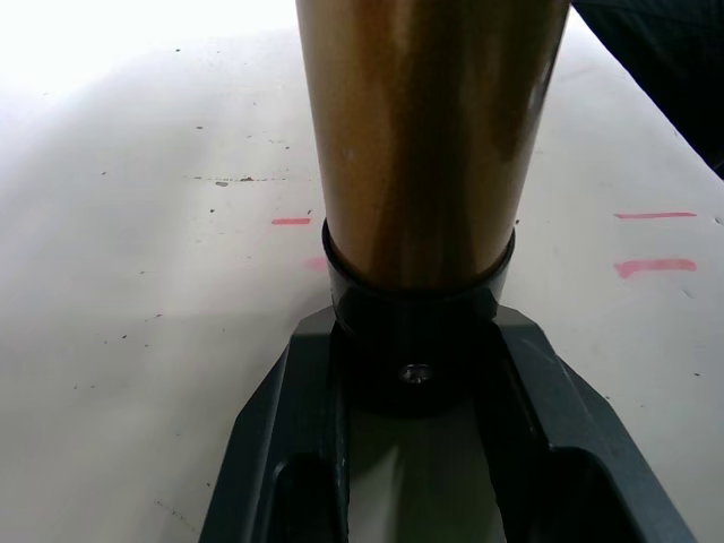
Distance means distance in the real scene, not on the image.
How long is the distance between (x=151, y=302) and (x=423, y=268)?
3.11 inches

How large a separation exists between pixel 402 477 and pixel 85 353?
0.075m

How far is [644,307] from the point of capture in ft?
0.352

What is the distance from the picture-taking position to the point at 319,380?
0.066 m

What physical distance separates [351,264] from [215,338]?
0.052 metres

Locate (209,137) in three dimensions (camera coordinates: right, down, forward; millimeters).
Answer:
(-56, -47, 162)

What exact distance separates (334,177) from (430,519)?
0.061 meters

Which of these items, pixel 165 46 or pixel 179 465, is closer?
pixel 179 465

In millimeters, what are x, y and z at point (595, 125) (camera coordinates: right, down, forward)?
(87, -53, 166)

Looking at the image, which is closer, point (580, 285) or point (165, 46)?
point (580, 285)

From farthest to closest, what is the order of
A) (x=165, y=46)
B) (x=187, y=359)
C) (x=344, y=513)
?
(x=165, y=46), (x=187, y=359), (x=344, y=513)

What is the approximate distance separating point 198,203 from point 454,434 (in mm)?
100

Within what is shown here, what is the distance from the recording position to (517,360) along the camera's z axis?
0.220ft

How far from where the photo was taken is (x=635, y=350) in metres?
0.099

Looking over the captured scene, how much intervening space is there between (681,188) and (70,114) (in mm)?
221

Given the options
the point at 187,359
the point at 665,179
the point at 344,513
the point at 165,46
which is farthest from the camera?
the point at 165,46

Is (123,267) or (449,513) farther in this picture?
(123,267)

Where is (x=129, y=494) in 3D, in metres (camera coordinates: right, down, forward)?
(-0.043, 0.042, 0.080)

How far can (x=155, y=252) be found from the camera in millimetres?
123

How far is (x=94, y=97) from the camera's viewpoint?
0.182 metres

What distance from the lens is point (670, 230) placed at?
0.412ft

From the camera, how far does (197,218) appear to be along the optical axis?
0.434 ft

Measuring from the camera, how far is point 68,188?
5.66 inches
